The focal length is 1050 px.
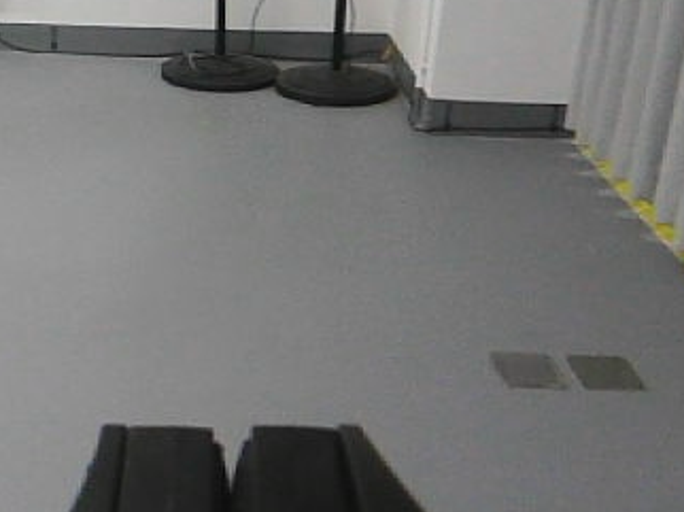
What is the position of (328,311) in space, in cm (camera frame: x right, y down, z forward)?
(-2.9, 11.1, 211.7)

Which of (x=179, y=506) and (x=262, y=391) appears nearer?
(x=179, y=506)

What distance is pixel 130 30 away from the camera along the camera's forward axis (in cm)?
368.7

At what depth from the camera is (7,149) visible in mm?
2806

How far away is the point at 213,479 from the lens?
4.91 inches

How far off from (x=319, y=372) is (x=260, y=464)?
1788 mm

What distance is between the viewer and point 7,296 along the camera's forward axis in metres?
2.066

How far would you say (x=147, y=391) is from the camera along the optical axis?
1.805 m

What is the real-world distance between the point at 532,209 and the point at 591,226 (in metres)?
0.149

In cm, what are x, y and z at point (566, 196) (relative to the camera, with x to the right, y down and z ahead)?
(56.0, -15.1, 275.1)

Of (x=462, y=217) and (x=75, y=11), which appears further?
(x=75, y=11)

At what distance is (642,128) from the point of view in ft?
8.434

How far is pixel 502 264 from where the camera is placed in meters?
2.368

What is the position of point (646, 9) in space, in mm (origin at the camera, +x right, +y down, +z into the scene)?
(709, -581, 2575)

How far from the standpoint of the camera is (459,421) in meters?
1.805

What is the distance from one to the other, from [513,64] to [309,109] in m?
0.623

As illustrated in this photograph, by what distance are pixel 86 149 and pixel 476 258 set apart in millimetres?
1135

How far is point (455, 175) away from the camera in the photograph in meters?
2.840

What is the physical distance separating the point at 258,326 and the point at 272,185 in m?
0.727

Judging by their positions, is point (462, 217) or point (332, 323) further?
point (462, 217)

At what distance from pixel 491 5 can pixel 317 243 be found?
1013 mm

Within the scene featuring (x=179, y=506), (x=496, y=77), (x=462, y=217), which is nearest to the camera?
(x=179, y=506)

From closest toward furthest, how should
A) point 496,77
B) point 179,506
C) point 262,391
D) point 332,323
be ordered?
point 179,506 → point 262,391 → point 332,323 → point 496,77
